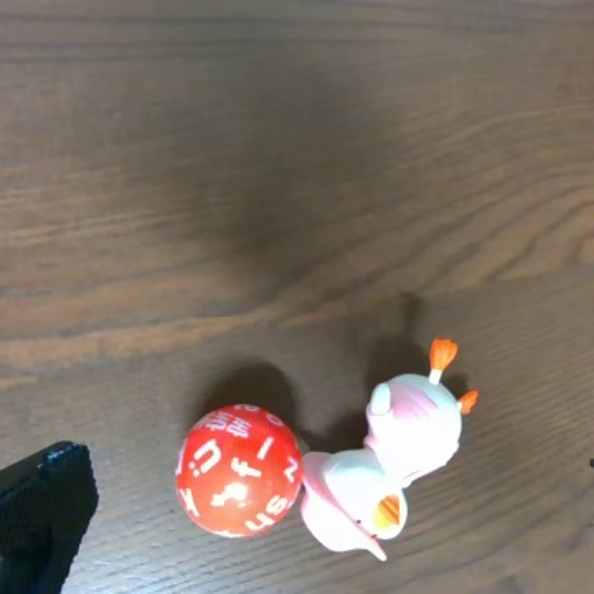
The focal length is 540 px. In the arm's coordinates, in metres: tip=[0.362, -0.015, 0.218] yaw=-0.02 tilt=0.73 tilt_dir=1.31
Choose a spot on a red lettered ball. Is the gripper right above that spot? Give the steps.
Red lettered ball: pixel (238, 471)
Spot straight below the gripper: (265, 463)
Error right in the picture ≈ -0.013 m
Error up in the picture ≈ -0.004 m
Picture right, in the arm's axes = (cos(yaw), sin(yaw)) = (cos(-0.02), sin(-0.02)) = (1.000, -0.020)
Picture up, in the arm's axes = (-sin(yaw), cos(yaw)) = (0.020, 1.000)
Move = error right * picture right + error up * picture up = -0.013 * (1.000, -0.020) + (-0.004) * (0.020, 1.000) = (-0.013, -0.004) m
Goal = tip + move = (0.362, -0.015) + (-0.013, -0.004) = (0.349, -0.019) m
Length of the move = sqrt((-0.013)^2 + (-0.004)^2) = 0.014 m
Lined up (within 0.02 m)? 0.014 < 0.02, so yes
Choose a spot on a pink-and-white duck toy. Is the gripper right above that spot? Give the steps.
Pink-and-white duck toy: pixel (355, 479)
Spot straight below the gripper: (265, 463)
Error right in the picture ≈ 0.047 m
Error up in the picture ≈ -0.009 m
Picture right, in the arm's axes = (cos(yaw), sin(yaw)) = (cos(-0.02), sin(-0.02)) = (1.000, -0.020)
Picture up, in the arm's axes = (-sin(yaw), cos(yaw)) = (0.020, 1.000)
Move = error right * picture right + error up * picture up = 0.047 * (1.000, -0.020) + (-0.009) * (0.020, 1.000) = (0.047, -0.010) m
Goal = tip + move = (0.362, -0.015) + (0.047, -0.010) = (0.409, -0.025) m
Length of the move = sqrt(0.047^2 + (-0.010)^2) = 0.048 m
Lined up (within 0.02 m)? 0.048 >= 0.02, so no
